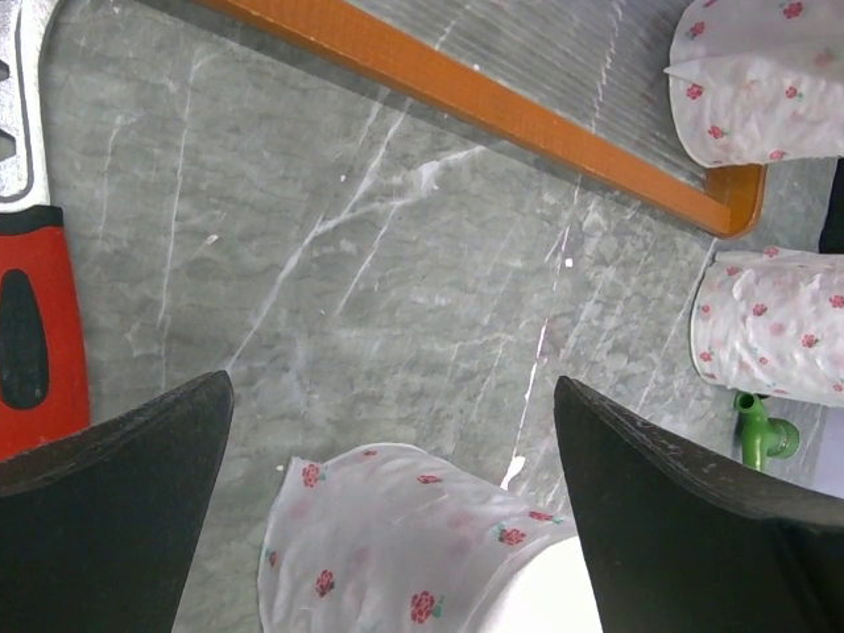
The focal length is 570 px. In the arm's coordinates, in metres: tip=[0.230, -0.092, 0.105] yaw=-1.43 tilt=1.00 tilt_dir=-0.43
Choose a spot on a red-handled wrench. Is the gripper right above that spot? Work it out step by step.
Red-handled wrench: pixel (17, 392)
Going straight down, the gripper lands at: (239, 344)
Error right in the image: about -0.075 m
Error up in the image: about -0.007 m
Image right, in the arm's axes = (cos(yaw), sin(yaw)) = (cos(-1.43), sin(-1.43)) = (0.140, -0.990)
Image up, in the arm's axes = (-sin(yaw), cos(yaw)) = (0.990, 0.140)
Move = error right * image right + error up * image up = -0.075 * (0.140, -0.990) + (-0.007) * (0.990, 0.140) = (-0.017, 0.073) m
New position = tip + move = (0.230, -0.092) + (-0.017, 0.073) = (0.213, -0.019) m
Distance to move = sqrt((-0.017)^2 + 0.073^2) = 0.075 m
Lined up (within 0.02 m)? 0.075 >= 0.02, so no
